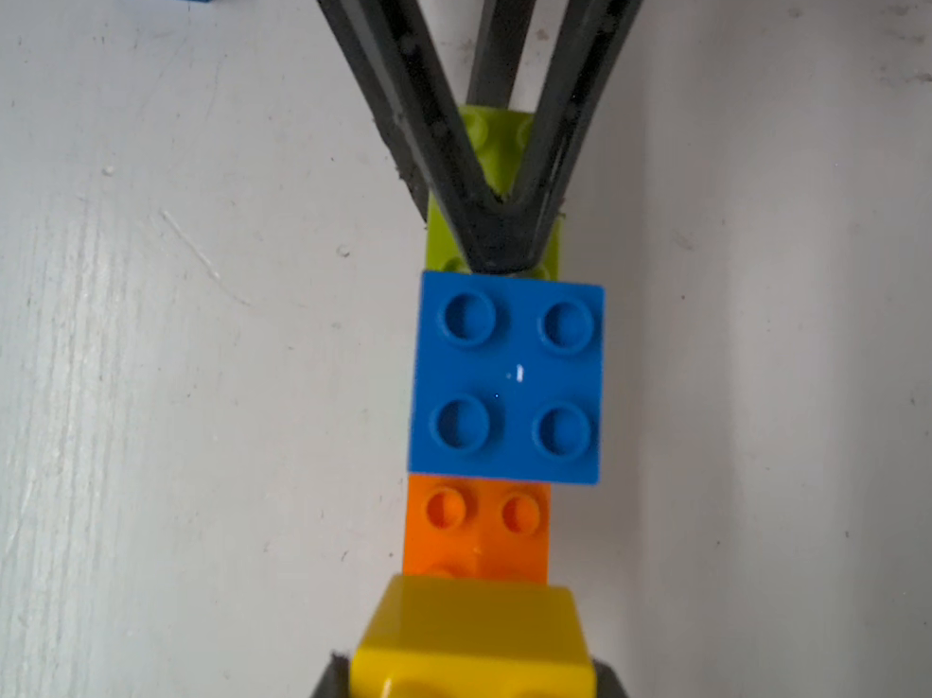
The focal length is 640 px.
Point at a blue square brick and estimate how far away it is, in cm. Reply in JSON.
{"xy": [504, 379], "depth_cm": 10.5}
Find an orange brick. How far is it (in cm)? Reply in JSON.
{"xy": [476, 536], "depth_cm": 11.2}
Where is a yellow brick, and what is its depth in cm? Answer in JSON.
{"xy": [470, 658], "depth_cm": 8.1}
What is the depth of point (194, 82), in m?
0.208
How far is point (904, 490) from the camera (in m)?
0.210
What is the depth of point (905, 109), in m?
0.231
